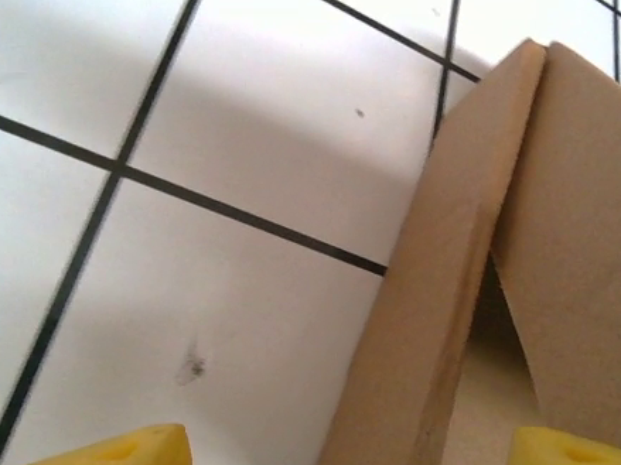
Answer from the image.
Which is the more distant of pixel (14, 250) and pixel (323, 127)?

pixel (323, 127)

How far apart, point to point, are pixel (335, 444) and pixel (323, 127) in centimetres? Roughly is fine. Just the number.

10

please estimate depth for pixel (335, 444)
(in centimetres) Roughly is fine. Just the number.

15

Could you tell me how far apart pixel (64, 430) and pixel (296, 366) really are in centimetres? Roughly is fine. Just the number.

6

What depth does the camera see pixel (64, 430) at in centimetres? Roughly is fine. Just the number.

14

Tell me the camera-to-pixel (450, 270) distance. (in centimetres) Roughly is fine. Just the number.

14

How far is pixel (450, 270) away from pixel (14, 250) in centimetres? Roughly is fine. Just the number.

11

